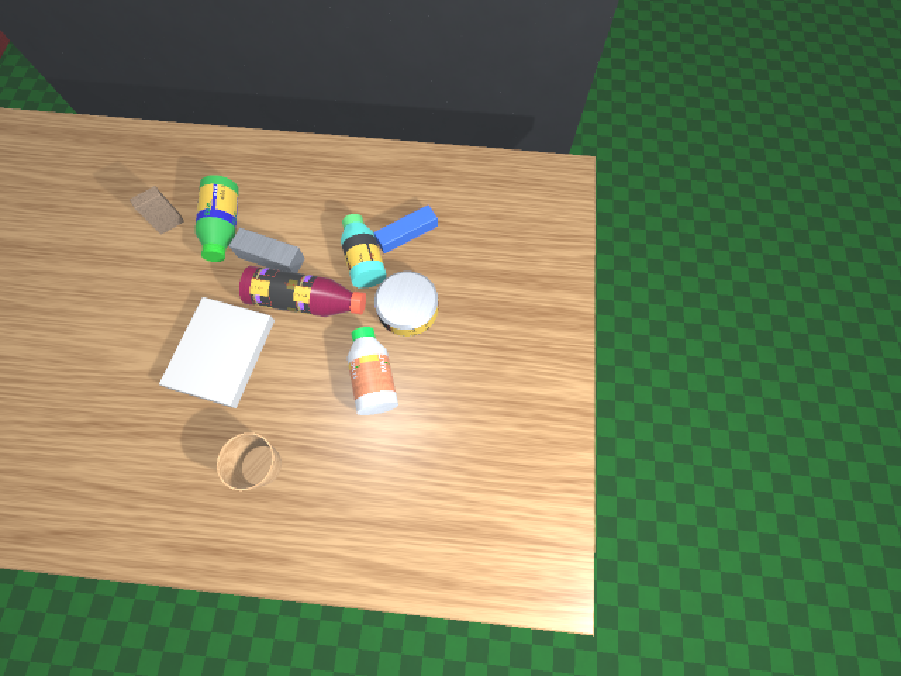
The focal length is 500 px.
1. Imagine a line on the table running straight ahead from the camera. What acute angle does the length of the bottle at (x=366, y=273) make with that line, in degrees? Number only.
18
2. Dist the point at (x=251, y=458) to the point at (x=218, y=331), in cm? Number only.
17
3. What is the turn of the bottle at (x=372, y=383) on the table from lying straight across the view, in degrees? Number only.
76
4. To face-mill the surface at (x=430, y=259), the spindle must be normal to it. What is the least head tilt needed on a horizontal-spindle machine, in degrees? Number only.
90
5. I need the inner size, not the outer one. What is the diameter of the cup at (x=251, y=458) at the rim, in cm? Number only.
6
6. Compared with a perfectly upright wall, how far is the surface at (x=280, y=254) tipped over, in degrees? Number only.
89
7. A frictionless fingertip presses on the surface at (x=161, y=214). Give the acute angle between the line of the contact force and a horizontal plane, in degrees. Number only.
0
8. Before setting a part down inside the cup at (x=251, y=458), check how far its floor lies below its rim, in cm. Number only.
5
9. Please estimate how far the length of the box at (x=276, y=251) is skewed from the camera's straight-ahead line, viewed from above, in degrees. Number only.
70
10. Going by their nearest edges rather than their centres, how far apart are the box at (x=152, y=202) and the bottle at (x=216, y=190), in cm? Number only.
3
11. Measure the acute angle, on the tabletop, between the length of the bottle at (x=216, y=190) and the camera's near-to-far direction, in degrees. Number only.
5
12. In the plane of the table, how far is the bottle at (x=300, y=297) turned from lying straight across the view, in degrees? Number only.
10
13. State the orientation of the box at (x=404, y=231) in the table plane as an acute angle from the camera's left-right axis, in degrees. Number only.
31
